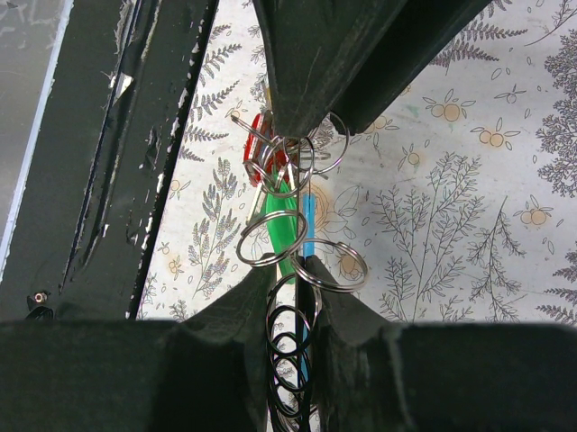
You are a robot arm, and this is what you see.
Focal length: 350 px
The point at x=28, y=275 is at a depth of 29.0 cm.
The z-distance from the camera to the point at x=403, y=299 is 25.2 cm.
Judging by eye, the point at x=492, y=233 is 24.6 cm from the camera.
The point at x=295, y=177 lies at roughly 12.1 cm from the camera.
Between the point at x=465, y=31 and the point at x=58, y=45, the one more in the foreground is the point at x=465, y=31.
The image puts the point at x=444, y=150 at a depth of 25.4 cm.
